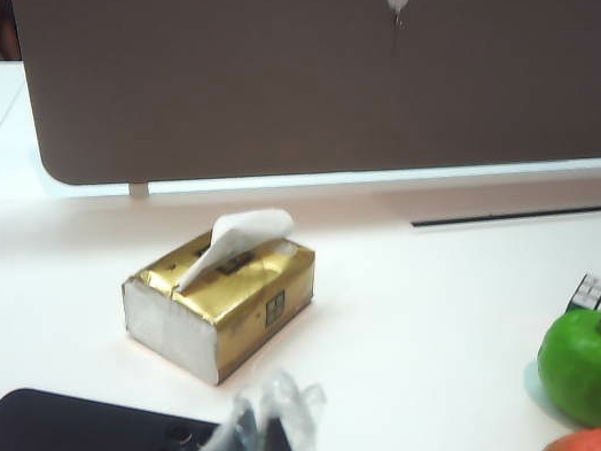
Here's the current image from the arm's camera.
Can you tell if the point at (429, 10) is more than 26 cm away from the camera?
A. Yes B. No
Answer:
A. Yes
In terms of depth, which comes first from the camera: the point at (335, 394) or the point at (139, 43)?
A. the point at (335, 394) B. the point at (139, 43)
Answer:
A. the point at (335, 394)
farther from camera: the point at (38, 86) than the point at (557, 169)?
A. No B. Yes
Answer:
A. No
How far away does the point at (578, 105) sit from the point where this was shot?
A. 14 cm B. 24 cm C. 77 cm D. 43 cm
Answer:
C. 77 cm
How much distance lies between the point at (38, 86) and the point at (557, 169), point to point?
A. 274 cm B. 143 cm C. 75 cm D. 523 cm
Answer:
C. 75 cm
